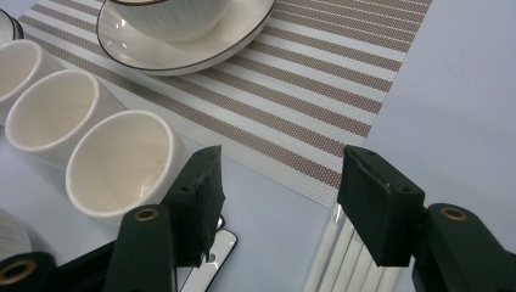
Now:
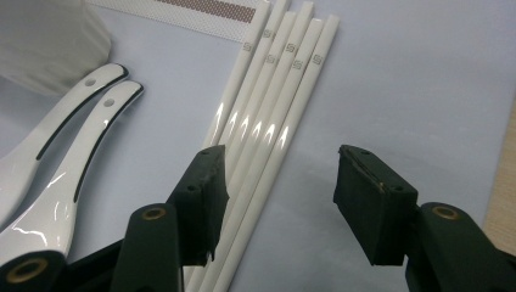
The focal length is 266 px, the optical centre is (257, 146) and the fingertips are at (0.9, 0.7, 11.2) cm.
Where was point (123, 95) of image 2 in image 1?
[223, 251]
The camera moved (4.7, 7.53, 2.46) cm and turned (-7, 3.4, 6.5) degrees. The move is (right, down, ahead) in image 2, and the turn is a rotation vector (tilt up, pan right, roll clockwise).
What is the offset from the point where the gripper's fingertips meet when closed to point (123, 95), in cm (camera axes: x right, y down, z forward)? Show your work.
In image 1: (223, 251)
Lens distortion: small
With the camera's turn undone = (223, 251) rotated by (7, -3.4, -6.5) degrees = (218, 220)
Disparity in y = 220 - 95 = 125 px
Pixels from centre = 220 - 146 = 74 px
Depth = (focal length * move down - pixels from centre * move ahead) / disparity = (266 * 7.53 - 74 * 2.46) / 125 = (2002.98 - 182.04) / 125 = 1820.94 / 125 = 14.6 cm
Right of the camera = (x - centre x) * depth / focal length = (123 - 257) * 14.6 / 266 = -7.4 cm
Down from the camera = (y - centre y) * depth / focal length = (95 - 146) * 14.6 / 266 = -2.8 cm
From the fingertips = (right, down, depth) - fingertips = (-7.4, -2.8, 14.6) - (0.9, 0.7, 11.2) = (-8.3, -3.5, 3.4) cm
Would closing now pinch that exact spot? no
